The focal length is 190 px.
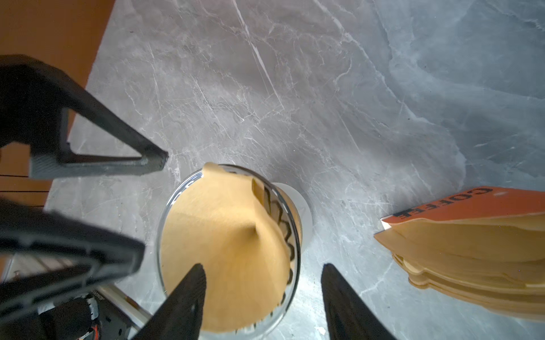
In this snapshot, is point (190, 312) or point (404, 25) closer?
point (190, 312)

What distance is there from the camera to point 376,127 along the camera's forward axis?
25.9 cm

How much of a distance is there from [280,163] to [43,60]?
56.1 cm

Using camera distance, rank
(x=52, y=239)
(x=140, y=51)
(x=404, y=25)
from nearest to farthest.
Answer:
(x=52, y=239) < (x=404, y=25) < (x=140, y=51)

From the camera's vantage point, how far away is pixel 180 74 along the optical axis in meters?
0.375

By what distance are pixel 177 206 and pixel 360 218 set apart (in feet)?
0.728

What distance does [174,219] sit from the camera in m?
0.147

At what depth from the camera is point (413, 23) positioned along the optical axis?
0.858 feet

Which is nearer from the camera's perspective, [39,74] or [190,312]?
[190,312]

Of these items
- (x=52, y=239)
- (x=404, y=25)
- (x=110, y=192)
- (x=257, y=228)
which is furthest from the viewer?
(x=110, y=192)

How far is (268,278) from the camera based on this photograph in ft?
0.447

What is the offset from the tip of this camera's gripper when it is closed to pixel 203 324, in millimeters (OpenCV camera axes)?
(-39, 46, 28)

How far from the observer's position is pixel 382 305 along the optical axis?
233 mm

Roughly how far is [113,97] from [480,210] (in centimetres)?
60.6

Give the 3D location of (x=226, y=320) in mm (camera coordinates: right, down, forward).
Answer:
(-25, 95, 123)

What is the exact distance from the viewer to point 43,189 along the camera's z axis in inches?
19.31

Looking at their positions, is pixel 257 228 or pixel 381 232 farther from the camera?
pixel 381 232

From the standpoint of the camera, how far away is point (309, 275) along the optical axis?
0.261 metres

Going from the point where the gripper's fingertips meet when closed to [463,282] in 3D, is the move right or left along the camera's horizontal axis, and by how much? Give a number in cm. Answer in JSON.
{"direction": "right", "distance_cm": 17.2}

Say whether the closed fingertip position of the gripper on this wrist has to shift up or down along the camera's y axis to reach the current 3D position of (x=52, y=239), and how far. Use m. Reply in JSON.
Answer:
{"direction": "up", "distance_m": 0.029}

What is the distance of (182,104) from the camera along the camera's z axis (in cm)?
36.4

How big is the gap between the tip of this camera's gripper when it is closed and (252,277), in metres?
0.064

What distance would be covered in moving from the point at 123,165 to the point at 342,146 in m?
0.248

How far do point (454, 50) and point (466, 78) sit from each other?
0.038 m

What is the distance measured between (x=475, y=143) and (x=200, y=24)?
468mm

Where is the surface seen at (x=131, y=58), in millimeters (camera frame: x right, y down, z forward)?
(-300, -221, 426)

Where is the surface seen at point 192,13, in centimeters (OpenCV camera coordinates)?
(-14.9, -28.7, 38.7)
